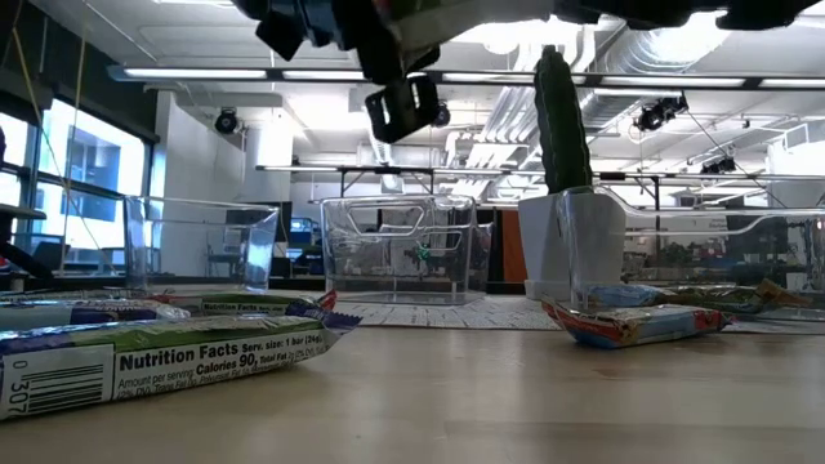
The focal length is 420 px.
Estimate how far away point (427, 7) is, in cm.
30.8
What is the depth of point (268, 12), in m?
0.341
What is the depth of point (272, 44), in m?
0.352
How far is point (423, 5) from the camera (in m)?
0.307
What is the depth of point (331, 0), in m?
0.263
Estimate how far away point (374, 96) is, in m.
0.292
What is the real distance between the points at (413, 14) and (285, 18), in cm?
10.3
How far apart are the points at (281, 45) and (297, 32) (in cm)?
2.4
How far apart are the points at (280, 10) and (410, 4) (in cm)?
10.5
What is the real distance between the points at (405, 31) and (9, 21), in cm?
40.9
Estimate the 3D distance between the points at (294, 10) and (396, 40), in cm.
11.3
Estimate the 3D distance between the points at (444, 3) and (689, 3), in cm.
15.7
